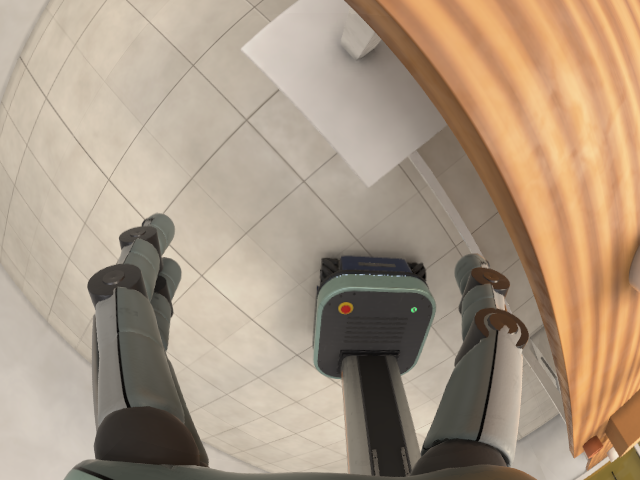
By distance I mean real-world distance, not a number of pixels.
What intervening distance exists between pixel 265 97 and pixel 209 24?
36.3 centimetres

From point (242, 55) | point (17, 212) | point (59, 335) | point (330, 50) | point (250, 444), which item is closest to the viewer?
point (330, 50)

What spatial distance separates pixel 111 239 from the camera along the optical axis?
1.102 m

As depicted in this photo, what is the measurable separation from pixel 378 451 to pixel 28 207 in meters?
1.987

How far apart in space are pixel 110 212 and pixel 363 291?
1.117 m

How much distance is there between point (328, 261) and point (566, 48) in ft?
3.158

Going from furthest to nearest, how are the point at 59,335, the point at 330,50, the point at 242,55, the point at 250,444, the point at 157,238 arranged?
the point at 250,444
the point at 59,335
the point at 242,55
the point at 330,50
the point at 157,238

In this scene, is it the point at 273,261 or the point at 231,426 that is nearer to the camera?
the point at 273,261

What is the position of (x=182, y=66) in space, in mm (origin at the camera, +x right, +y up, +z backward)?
(-494, 624, -829)

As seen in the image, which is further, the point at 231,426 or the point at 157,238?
the point at 231,426

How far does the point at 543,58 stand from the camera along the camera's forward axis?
0.476 ft

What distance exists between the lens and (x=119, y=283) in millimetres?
65

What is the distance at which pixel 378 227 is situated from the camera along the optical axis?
108.1cm

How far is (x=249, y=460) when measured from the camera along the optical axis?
1.936m

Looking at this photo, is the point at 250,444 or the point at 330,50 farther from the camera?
the point at 250,444

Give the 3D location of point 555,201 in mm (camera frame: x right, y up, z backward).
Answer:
(205, 34, -192)

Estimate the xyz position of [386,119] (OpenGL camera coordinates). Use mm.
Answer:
(120, 218, -483)

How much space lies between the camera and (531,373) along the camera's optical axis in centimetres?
151.8

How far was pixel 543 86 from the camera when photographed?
6.08 inches

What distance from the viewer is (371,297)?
911mm

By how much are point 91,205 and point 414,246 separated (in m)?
1.441

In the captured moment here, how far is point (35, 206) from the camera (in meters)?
1.024

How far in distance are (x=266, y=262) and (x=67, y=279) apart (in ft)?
4.075
